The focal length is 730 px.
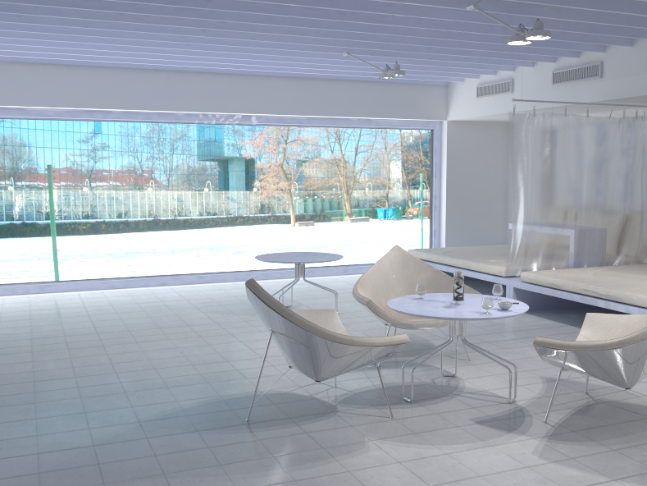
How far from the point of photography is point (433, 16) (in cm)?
546

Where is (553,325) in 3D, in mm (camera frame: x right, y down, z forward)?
(1985, 710, 6211)

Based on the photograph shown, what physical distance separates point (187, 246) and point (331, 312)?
6.14 meters

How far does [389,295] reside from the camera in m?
5.35

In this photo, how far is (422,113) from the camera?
9477 mm

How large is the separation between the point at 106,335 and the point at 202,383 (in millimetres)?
1721

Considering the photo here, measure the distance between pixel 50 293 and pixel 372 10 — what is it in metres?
4.88

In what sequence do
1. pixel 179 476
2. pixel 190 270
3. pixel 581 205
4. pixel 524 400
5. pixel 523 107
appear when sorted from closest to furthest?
pixel 179 476, pixel 524 400, pixel 581 205, pixel 523 107, pixel 190 270

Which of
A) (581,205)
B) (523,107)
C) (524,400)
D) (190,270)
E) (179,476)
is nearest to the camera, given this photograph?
(179,476)

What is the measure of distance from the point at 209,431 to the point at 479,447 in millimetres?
1346

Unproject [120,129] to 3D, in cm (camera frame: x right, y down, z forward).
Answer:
(-271, -151, 979)

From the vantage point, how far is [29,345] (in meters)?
5.60

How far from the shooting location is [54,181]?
31.3 ft

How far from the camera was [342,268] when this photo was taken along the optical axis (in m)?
9.39

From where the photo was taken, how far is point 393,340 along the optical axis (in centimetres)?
369

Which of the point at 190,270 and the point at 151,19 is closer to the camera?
the point at 151,19

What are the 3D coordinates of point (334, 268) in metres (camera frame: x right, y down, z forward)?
(0.14, 0.32, 9.35)

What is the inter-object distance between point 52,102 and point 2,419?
186 inches

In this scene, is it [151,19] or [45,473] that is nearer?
[45,473]

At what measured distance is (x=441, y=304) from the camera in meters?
4.24

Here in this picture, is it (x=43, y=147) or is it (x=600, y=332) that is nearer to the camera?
(x=600, y=332)

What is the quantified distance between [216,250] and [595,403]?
23.2ft

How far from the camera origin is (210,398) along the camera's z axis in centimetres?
423
